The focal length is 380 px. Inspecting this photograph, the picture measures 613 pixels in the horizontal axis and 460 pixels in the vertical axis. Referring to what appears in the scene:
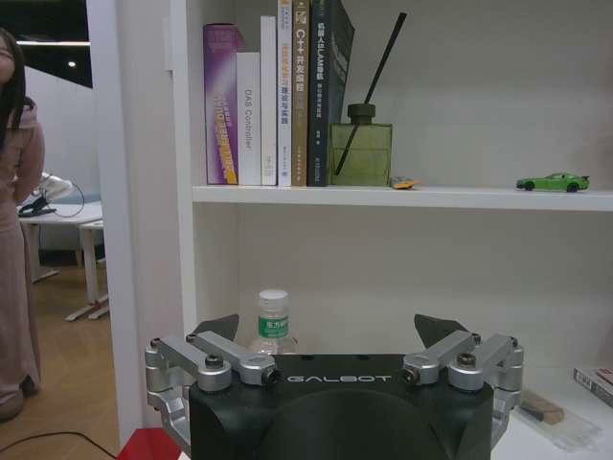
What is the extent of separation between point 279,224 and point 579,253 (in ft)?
1.83

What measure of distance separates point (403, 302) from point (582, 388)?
338 millimetres

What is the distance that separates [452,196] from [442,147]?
257mm

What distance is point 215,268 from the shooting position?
0.56m

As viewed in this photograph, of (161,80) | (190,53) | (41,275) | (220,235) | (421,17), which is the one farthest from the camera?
(41,275)

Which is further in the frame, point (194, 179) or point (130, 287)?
point (130, 287)

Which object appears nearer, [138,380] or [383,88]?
[383,88]

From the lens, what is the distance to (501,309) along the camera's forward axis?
0.71 metres

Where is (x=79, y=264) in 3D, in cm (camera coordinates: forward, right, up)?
(407.0, -246.9, -30.8)

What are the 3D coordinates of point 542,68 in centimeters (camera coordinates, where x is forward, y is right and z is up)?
(63.6, 39.8, 28.3)

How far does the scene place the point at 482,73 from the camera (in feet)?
2.10

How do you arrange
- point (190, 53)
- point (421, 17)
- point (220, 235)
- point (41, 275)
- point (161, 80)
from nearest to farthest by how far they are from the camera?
1. point (190, 53)
2. point (220, 235)
3. point (421, 17)
4. point (161, 80)
5. point (41, 275)

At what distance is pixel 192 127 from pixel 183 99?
0.113 ft

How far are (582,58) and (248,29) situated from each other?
0.56 m

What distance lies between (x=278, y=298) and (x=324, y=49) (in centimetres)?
32.3

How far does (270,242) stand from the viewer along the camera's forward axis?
0.71 meters

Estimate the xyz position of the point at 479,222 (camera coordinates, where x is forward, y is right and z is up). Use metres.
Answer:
(0.687, 0.312, 0.023)

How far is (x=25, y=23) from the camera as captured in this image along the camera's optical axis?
4.28 m

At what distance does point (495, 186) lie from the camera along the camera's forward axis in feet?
2.19

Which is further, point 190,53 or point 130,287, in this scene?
point 130,287

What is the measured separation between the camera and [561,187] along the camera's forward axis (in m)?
0.49

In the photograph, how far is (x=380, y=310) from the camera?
725mm

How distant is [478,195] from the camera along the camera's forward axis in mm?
443
